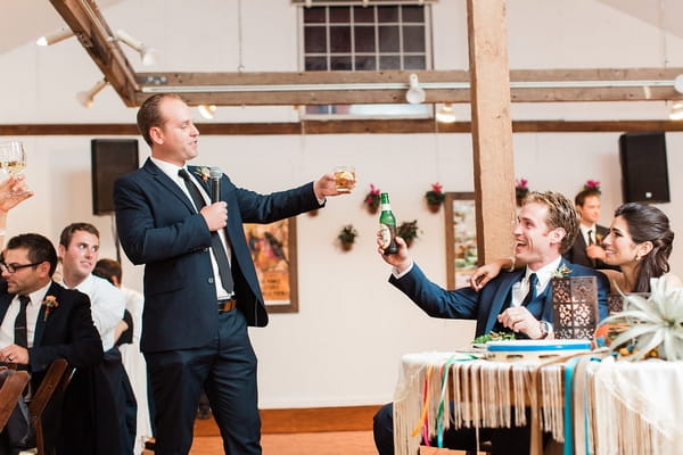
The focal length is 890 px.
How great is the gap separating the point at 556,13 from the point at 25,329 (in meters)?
6.54

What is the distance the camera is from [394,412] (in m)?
2.24

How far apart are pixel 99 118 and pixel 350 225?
260cm

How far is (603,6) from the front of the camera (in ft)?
29.2

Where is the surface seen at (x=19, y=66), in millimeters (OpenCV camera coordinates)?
(-3056, -1531, 8453)

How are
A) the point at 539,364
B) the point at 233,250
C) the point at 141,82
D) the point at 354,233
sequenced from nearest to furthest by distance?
1. the point at 539,364
2. the point at 233,250
3. the point at 141,82
4. the point at 354,233

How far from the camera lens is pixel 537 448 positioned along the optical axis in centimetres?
210

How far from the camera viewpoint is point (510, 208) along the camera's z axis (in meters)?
3.53

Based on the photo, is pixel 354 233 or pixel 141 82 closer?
pixel 141 82

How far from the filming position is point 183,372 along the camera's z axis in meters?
2.83

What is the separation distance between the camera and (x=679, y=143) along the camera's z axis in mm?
8867

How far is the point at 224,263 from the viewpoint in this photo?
2979 mm

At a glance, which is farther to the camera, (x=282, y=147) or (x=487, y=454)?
(x=282, y=147)

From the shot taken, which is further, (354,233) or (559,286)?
(354,233)

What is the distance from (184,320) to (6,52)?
6.50 m

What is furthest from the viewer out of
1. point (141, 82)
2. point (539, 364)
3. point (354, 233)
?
point (354, 233)

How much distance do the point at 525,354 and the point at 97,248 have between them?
3375mm

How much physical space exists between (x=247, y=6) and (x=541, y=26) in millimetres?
2913

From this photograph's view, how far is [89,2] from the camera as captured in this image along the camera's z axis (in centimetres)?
521

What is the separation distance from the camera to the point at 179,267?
2904 millimetres

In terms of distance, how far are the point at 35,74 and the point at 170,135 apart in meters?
5.99

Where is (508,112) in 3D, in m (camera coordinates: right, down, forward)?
(0.68, -0.47, 3.60)

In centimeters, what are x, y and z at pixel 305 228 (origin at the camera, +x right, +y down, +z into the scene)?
(-35, 1, 859)
